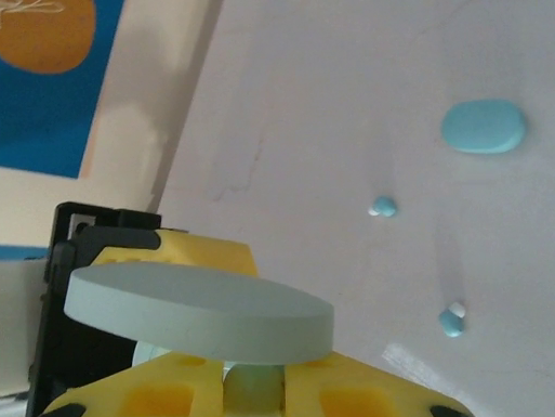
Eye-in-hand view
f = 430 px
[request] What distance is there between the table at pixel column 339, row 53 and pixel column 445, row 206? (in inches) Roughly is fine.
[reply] 8 inches
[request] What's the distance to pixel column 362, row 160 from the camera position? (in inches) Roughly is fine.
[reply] 17 inches
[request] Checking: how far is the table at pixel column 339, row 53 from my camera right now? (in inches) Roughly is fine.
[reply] 19 inches
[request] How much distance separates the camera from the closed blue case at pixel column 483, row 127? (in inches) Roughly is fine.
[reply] 13 inches
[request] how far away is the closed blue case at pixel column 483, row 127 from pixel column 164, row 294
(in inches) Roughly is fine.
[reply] 13 inches
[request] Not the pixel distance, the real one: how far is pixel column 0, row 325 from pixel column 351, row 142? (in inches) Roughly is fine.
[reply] 14 inches
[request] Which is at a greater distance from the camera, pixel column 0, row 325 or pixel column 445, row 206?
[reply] Pixel column 445, row 206
